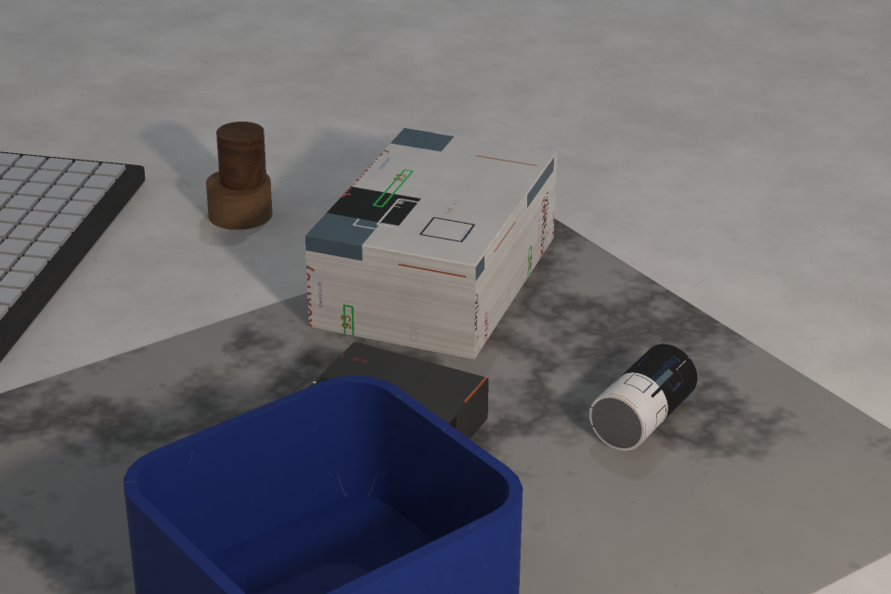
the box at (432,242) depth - 0.96 m
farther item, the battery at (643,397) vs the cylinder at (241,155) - the cylinder
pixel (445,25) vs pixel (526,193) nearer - pixel (526,193)
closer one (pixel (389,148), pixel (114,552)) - pixel (114,552)
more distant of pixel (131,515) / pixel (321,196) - pixel (321,196)
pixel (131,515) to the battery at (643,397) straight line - 0.28 m
